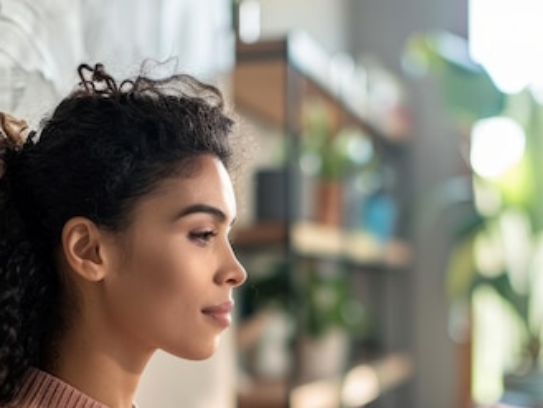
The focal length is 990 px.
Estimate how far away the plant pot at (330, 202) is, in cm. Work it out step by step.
Opposite edges: (330, 178), (327, 225)
True size ≈ 12.7 cm
Size in pixels = sqrt((330 - 327)^2 + (225 - 178)^2) = 47 px
Depth = focal length * true size / size in pixels = 990 * 12.7 / 47 = 267.5 cm
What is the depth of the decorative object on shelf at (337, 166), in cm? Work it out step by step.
Opposite edges: (336, 108), (330, 225)
True size ≈ 31.4 cm
Size in pixels = sqrt((336 - 330)^2 + (225 - 108)^2) = 117 px
Depth = focal length * true size / size in pixels = 990 * 31.4 / 117 = 265.7 cm
